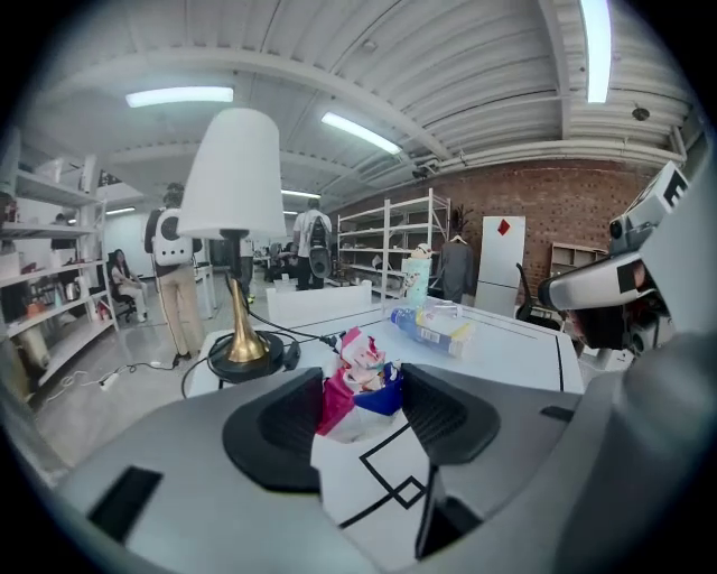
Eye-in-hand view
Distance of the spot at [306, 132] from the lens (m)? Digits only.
2.105
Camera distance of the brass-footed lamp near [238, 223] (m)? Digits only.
0.160
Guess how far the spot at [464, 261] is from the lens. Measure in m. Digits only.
2.265
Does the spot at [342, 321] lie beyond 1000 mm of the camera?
no
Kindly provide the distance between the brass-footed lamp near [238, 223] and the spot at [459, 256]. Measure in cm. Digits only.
268.1
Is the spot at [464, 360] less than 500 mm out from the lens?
yes
